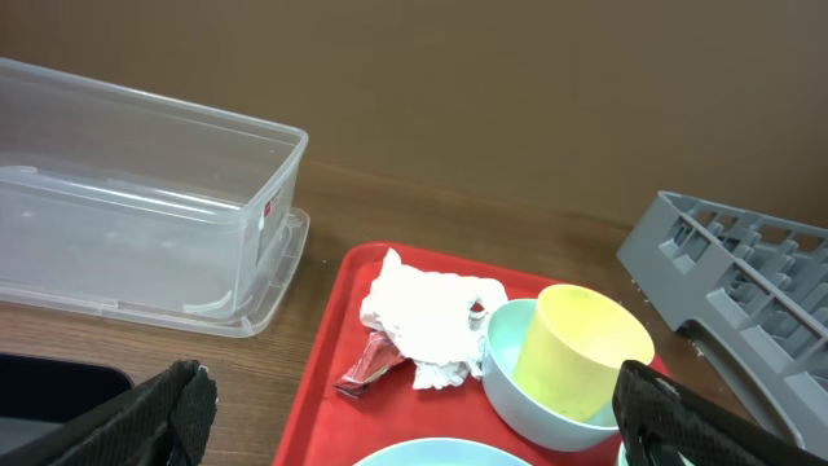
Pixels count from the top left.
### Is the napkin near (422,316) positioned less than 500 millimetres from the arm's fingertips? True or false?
True

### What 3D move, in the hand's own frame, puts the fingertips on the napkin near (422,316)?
6 millimetres to the right, 126 millimetres down, 190 millimetres forward

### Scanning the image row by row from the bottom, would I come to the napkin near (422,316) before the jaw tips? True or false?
False

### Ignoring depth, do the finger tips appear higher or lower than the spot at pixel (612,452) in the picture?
Higher

